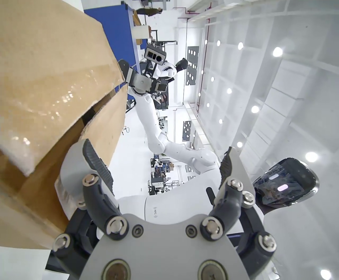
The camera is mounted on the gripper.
Measured from the camera, the box at (x=53, y=80) is 0.3 feet away.
In this photo, of the spot at (x=226, y=98) and the spot at (x=244, y=45), the one closer to the camera is the spot at (x=244, y=45).
The z-distance from the camera to the spot at (x=277, y=122) is 13.2 feet.
Seen from the camera, of the spot at (x=132, y=23) and the spot at (x=122, y=203) the further one is the spot at (x=132, y=23).
The camera is separated from the spot at (x=103, y=172) by 0.3 feet.
The range from the camera to the spot at (x=260, y=37) is 12.7 feet.
The estimated distance from the spot at (x=244, y=45) to the box at (x=53, y=80) is 21.4 feet.
The segment joining the spot at (x=277, y=122) and the spot at (x=260, y=37) has a length of 9.4 feet.
